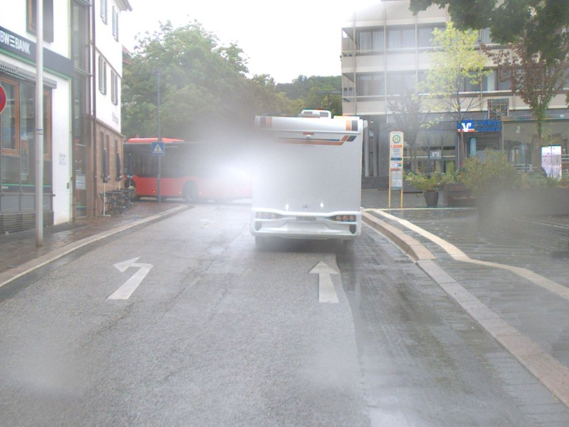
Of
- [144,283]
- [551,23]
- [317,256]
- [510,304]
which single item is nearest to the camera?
[510,304]

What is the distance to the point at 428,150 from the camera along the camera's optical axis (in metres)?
59.8

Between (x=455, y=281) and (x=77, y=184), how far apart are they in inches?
600

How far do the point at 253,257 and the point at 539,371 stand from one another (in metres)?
9.18

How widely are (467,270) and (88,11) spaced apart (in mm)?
19076

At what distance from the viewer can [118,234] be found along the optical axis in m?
20.2

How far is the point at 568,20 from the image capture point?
11541 millimetres

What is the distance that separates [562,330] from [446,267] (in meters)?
5.52

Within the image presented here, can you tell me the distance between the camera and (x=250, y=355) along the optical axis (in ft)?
23.0

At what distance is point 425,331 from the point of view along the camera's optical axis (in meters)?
8.14

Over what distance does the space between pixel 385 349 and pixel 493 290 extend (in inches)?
158

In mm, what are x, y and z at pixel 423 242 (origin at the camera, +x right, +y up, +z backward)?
(2906, -586, -16853)

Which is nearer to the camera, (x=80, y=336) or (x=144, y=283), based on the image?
(x=80, y=336)

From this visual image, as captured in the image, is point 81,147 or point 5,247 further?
point 81,147

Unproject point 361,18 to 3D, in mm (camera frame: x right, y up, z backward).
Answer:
(6252, 14995, -64758)

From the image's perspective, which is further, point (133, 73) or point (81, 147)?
point (133, 73)

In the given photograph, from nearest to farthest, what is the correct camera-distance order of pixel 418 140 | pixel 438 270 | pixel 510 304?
1. pixel 510 304
2. pixel 438 270
3. pixel 418 140

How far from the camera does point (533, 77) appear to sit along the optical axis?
872 inches

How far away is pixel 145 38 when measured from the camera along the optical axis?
63.2 metres

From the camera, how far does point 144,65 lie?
60.2 metres

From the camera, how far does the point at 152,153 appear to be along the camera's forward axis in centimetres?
3762

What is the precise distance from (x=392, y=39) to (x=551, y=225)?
49.7m

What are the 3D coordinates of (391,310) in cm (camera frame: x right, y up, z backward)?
(128, -110, -969)
